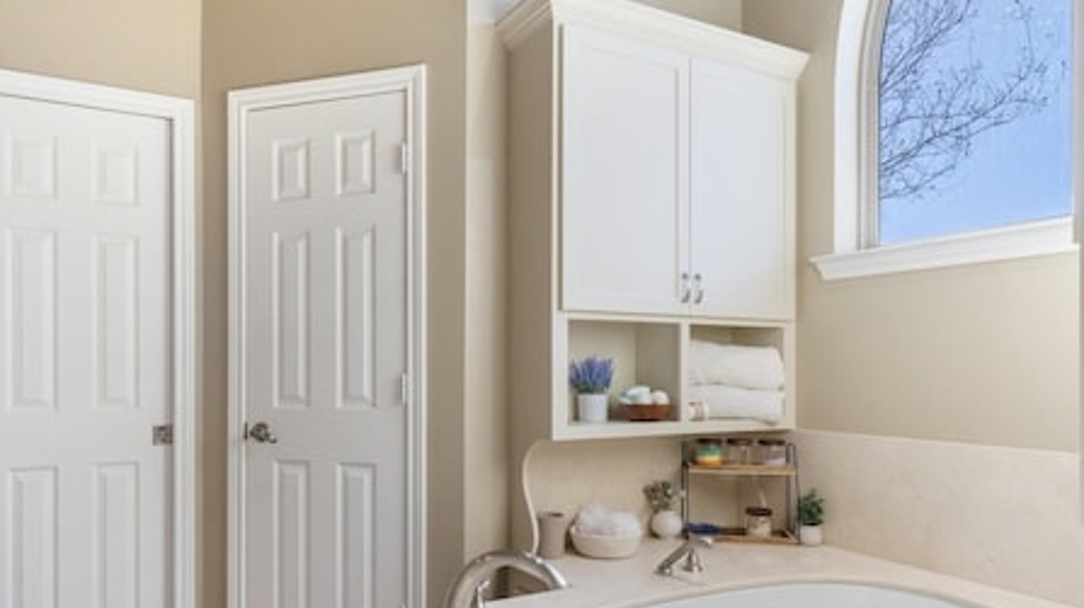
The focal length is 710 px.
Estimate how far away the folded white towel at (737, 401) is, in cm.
233.8
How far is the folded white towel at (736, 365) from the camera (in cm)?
234.0
